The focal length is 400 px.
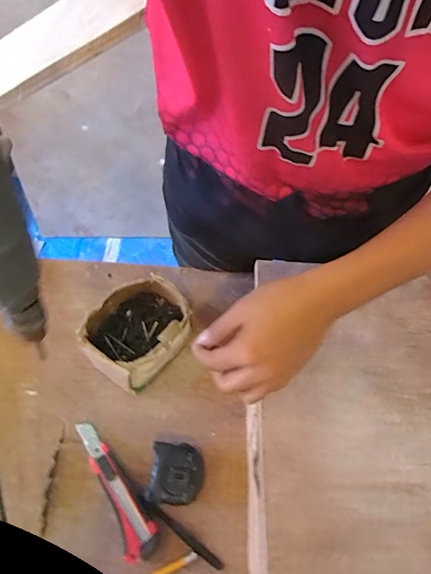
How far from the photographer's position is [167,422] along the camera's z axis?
54.5cm

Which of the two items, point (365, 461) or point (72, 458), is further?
point (72, 458)

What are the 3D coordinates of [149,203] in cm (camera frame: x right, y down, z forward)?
(-23.3, -29.7, 143.7)

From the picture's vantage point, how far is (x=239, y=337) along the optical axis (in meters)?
0.379

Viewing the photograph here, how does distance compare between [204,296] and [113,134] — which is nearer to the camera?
[204,296]

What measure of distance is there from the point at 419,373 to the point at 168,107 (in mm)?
408

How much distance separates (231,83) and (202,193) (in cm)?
18.3

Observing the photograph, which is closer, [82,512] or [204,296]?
[82,512]

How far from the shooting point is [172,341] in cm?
52.7

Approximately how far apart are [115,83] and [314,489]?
3.565 feet

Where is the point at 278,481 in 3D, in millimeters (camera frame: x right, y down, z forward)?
(65, 202, 419)

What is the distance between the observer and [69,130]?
1210mm

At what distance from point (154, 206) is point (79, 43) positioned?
0.954 m

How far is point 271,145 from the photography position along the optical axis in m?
0.332

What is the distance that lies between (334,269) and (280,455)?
211 mm

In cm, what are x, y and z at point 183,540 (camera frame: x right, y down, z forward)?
(-3.8, 30.0, 47.8)

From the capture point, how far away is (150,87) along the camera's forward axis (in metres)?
1.151

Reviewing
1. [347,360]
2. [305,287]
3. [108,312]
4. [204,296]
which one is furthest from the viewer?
[204,296]

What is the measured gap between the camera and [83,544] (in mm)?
474

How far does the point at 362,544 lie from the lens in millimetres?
396

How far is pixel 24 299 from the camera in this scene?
31.9 centimetres

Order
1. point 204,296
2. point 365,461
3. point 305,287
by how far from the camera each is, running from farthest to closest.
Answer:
point 204,296 → point 365,461 → point 305,287

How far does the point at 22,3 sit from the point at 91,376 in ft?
3.213
